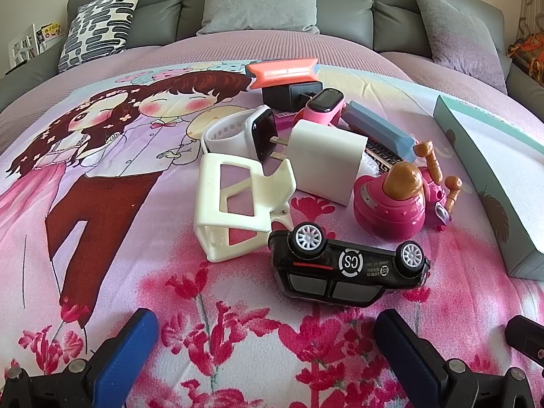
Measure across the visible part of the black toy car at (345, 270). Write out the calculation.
Physical span: about 2.4 cm
Edge pixels: (340, 305), (350, 243)
Span in pixels = sqrt((350 - 340)^2 + (305 - 243)^2) = 63 px
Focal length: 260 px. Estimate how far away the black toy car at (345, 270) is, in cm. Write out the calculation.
Depth = focal length * physical span / span in pixels = 260 * 2.4 / 63 = 9.9 cm
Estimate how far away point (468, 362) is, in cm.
8.5
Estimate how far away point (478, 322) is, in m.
0.098
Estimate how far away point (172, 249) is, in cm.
12.9
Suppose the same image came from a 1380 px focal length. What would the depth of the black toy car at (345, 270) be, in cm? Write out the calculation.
Depth = focal length * physical span / span in pixels = 1380 * 2.4 / 63 = 52.6 cm
